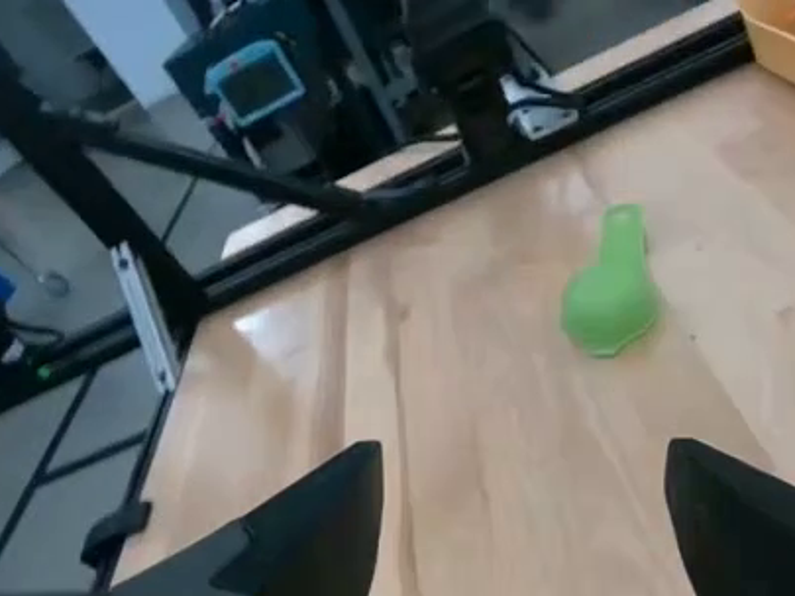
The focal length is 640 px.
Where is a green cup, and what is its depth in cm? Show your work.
Location: (609, 295)
Endpoints: (564, 290), (649, 273)
Size in the image = sqrt((649 - 564)^2 + (290 - 273)^2) = 87 px
True size ≈ 5.4 cm
Depth = focal length * true size / size in the image = 640 * 5.4 / 87 = 39.7 cm
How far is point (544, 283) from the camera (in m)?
0.468
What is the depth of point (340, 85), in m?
2.614
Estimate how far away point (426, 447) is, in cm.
39.9
